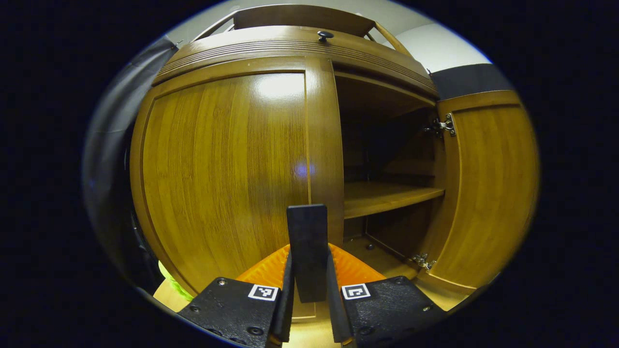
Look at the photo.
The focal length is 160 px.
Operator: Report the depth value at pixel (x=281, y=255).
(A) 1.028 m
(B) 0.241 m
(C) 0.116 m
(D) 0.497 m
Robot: C
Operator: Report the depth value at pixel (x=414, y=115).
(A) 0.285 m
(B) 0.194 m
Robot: A
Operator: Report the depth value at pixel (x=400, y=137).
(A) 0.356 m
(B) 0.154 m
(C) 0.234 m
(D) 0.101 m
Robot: A
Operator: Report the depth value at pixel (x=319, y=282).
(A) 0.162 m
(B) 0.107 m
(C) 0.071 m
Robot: B
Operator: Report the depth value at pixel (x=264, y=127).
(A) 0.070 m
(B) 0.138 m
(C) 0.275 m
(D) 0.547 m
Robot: B
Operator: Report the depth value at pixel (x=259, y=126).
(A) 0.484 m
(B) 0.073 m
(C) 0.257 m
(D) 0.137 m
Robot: D
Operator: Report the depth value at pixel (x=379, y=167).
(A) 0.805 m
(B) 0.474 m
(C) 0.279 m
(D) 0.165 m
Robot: B
